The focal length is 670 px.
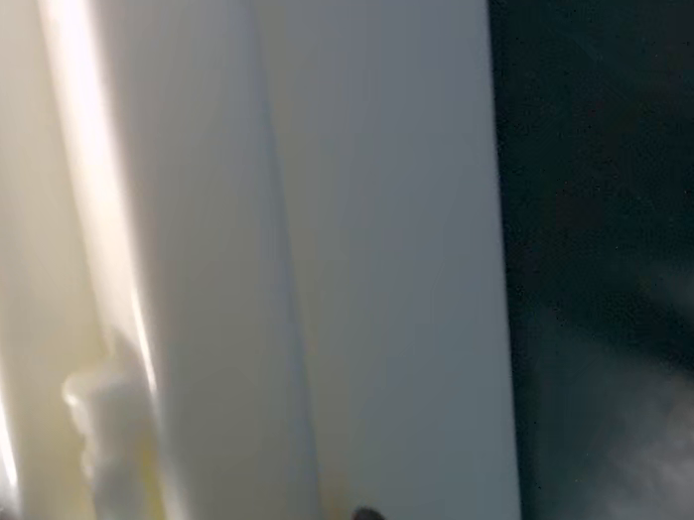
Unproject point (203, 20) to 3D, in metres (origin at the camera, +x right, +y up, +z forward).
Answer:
(-0.014, 0.021, 0.061)

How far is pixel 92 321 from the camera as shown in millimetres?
72

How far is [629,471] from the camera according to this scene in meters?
0.128

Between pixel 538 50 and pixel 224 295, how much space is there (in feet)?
0.234

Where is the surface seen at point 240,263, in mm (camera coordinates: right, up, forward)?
(-11, 0, 70)

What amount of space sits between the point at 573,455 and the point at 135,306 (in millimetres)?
93

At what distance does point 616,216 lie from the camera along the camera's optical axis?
0.383 ft

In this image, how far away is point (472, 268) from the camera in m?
0.118

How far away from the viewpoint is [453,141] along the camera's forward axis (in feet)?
0.362

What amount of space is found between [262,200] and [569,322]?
0.072 meters

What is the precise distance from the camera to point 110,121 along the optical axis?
57 mm

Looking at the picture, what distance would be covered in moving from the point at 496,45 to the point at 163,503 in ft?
0.283

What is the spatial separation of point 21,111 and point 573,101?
8.5 centimetres

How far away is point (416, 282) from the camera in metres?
0.108

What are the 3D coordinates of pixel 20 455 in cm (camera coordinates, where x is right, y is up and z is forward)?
(-3.8, -2.1, 7.3)

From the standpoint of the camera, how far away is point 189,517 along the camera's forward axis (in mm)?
74

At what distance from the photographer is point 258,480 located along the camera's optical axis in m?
0.078
